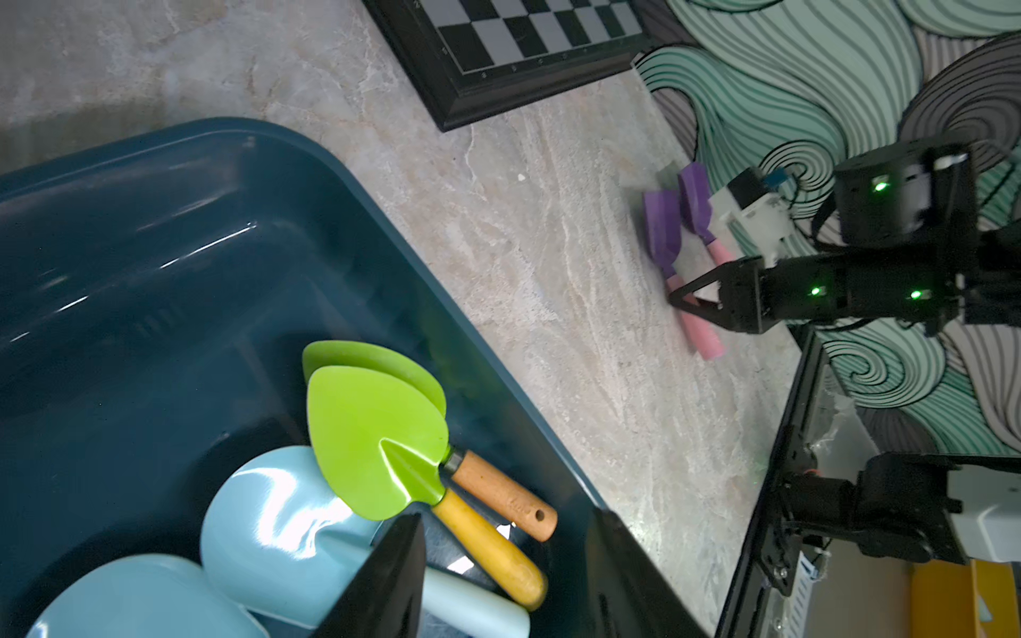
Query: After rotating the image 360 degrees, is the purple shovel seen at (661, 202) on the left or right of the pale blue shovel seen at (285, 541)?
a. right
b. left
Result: a. right
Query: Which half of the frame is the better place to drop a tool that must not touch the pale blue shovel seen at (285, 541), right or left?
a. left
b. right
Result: b. right
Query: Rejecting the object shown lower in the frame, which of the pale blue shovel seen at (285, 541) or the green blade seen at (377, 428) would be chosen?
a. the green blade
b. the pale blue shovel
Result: a. the green blade
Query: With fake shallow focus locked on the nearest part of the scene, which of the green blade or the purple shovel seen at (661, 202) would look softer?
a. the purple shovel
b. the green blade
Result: a. the purple shovel
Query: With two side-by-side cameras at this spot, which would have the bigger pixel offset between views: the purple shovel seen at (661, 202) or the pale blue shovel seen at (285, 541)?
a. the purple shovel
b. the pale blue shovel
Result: b. the pale blue shovel
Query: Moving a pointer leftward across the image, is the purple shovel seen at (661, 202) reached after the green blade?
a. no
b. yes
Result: a. no
